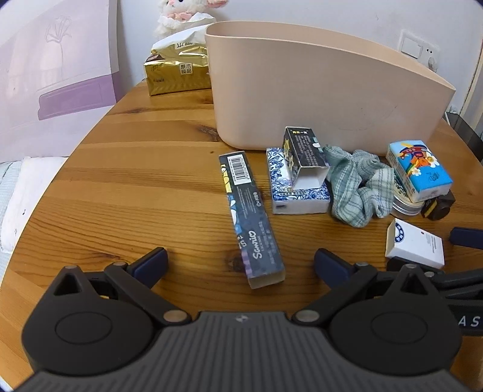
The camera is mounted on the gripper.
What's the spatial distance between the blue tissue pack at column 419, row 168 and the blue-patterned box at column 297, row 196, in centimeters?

12.6 cm.

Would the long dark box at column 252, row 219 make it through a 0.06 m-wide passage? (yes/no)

Yes.

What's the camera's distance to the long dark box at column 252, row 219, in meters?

0.152 m.

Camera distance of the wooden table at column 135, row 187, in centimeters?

20.3 cm.

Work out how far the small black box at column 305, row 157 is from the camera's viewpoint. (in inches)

6.3 in.

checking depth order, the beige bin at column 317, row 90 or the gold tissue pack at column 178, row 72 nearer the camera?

The beige bin.

